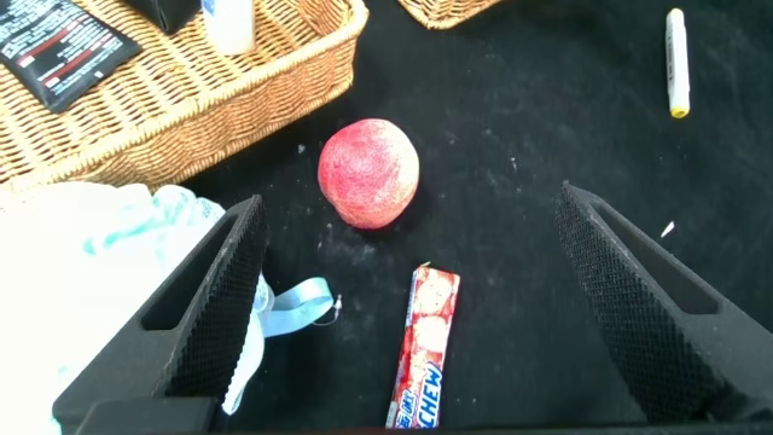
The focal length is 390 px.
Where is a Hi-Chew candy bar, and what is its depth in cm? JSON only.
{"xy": [426, 351], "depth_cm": 24.3}
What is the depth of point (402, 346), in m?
0.258
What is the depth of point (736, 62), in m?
0.446
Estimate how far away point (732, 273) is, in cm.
33.2
